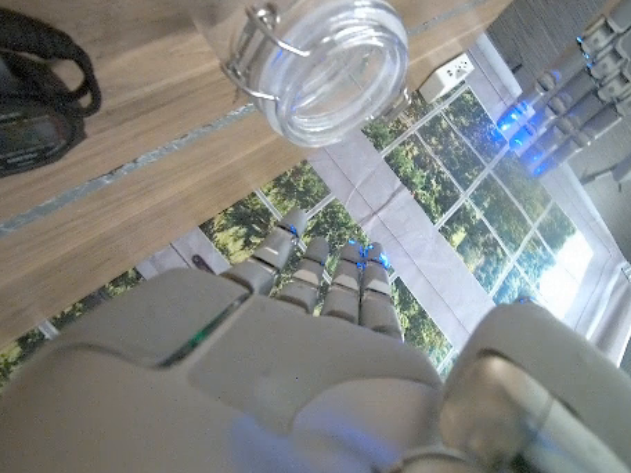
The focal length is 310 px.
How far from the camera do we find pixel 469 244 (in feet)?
2.268

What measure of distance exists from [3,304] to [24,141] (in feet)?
0.874

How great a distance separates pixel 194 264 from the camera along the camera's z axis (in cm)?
53.9

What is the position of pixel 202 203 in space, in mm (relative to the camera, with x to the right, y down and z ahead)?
(-155, -42, 480)

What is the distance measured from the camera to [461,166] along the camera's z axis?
74.5 centimetres

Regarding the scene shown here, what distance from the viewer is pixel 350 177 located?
657mm

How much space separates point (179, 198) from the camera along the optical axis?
1.345 ft

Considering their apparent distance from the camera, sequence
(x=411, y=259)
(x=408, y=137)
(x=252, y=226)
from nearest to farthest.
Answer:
(x=252, y=226) < (x=411, y=259) < (x=408, y=137)

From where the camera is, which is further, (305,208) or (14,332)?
(305,208)

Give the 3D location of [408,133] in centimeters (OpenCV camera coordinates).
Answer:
(23.1, -23.2, 73.2)

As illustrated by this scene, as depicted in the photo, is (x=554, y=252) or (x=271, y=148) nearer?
(x=271, y=148)

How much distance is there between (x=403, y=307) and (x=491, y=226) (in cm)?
33.0

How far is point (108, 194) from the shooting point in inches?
12.08

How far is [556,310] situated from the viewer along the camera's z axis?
706 millimetres

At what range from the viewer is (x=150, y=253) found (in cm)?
51.6

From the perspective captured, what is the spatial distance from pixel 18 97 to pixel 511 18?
1913 mm

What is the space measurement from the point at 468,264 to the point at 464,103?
43.0 cm

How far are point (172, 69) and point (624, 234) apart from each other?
2255 mm

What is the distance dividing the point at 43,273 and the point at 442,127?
0.775 m

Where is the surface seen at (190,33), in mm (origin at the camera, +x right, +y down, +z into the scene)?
(-73, -114, 209)

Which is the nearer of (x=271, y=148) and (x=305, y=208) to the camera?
(x=271, y=148)

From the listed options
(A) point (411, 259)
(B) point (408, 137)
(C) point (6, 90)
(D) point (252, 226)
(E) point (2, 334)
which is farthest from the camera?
(B) point (408, 137)

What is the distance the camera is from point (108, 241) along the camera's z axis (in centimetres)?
38.9
